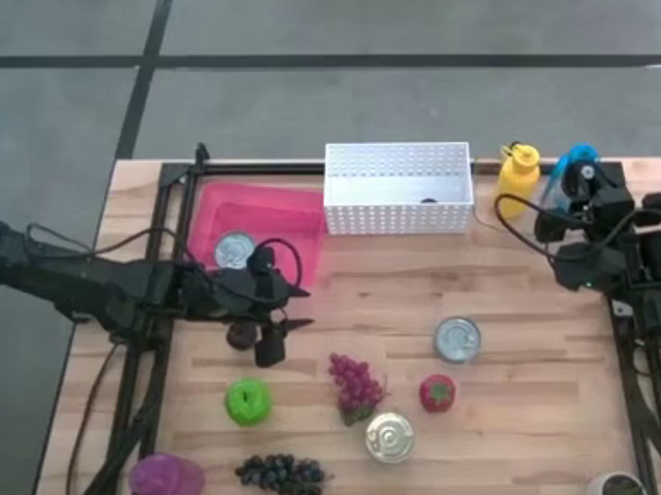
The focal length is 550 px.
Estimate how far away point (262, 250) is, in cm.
87.6
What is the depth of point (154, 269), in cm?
75.6
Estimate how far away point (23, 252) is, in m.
0.70
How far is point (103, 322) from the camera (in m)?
0.89
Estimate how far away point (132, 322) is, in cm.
89.6
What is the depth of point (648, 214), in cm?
78.2
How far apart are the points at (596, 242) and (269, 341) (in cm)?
49.5
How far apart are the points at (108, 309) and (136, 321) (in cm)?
4.7
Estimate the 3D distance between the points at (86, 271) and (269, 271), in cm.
24.2
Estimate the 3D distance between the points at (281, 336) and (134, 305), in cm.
21.3
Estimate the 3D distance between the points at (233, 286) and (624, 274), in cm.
51.5
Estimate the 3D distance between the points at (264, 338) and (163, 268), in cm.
17.9
